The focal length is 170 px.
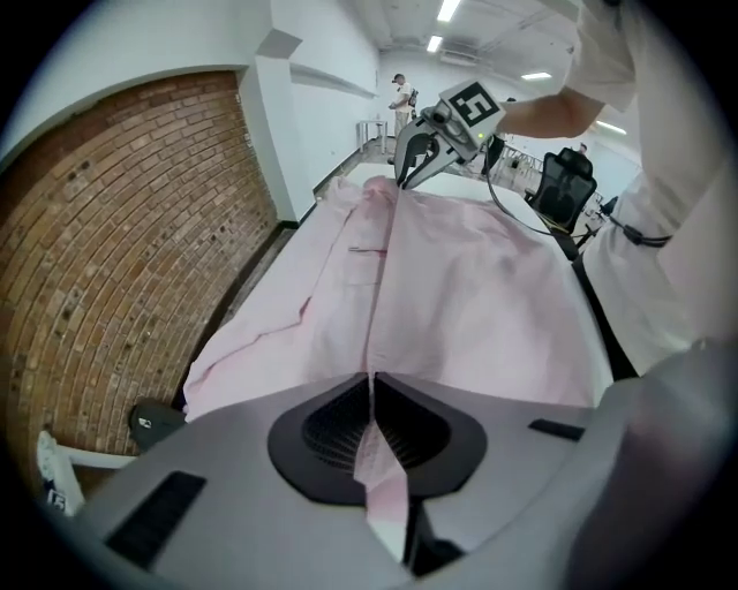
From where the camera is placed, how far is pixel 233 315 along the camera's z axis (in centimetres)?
103.4

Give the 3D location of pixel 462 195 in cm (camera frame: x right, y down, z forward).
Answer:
(26.0, -26.2, 41.5)

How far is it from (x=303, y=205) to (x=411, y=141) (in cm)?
160.8

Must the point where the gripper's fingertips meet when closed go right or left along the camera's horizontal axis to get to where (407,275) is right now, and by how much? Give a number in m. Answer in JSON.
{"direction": "right", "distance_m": 0.037}

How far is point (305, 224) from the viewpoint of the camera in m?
0.290

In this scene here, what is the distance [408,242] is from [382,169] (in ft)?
1.429

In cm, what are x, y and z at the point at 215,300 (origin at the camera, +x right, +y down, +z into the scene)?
(-103.2, 7.1, 94.3)

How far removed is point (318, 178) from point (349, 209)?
2.303 metres

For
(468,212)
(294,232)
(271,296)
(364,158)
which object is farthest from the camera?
(364,158)

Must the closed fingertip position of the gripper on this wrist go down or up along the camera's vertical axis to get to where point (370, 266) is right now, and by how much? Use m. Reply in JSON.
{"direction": "up", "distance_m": 0.084}

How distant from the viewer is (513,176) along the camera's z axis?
3.047m

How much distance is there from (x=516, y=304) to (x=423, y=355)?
15.5 centimetres

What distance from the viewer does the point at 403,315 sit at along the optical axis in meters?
0.175

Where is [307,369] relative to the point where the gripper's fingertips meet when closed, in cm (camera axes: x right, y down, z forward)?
(-6.6, 2.2, 4.1)

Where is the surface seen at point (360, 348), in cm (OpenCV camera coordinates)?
(-0.8, 5.6, 15.9)

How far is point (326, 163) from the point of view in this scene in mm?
2182

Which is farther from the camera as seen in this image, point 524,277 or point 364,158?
point 364,158

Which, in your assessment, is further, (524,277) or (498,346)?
(524,277)

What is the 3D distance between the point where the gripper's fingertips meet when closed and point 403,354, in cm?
4.9

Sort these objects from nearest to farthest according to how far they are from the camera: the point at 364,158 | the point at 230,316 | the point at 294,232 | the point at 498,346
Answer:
the point at 498,346 < the point at 230,316 < the point at 294,232 < the point at 364,158

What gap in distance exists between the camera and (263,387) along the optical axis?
5.53 inches

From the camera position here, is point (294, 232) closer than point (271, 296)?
No

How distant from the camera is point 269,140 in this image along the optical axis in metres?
0.922

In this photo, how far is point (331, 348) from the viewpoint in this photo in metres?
0.163

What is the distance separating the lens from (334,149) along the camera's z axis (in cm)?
230.8

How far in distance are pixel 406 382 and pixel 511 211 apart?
544 millimetres

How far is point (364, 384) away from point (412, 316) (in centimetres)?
9.6
